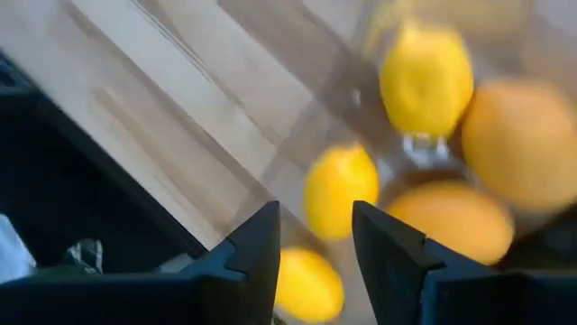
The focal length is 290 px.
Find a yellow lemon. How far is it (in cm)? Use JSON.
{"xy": [341, 181], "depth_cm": 19.4}
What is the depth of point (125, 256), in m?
0.468
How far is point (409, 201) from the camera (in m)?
0.191
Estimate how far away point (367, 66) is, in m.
0.216
